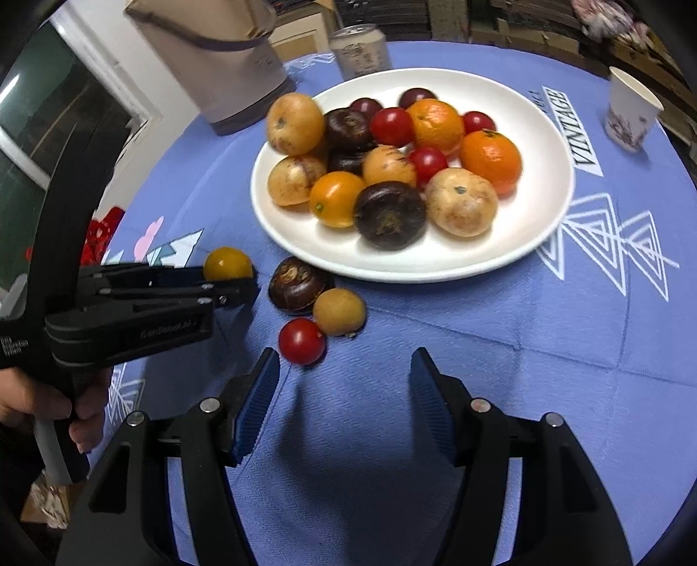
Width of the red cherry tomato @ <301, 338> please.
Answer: Best guess: 2.7 centimetres.
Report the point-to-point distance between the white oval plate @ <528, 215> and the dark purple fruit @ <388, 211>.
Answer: About 9.5 centimetres, straight-line.
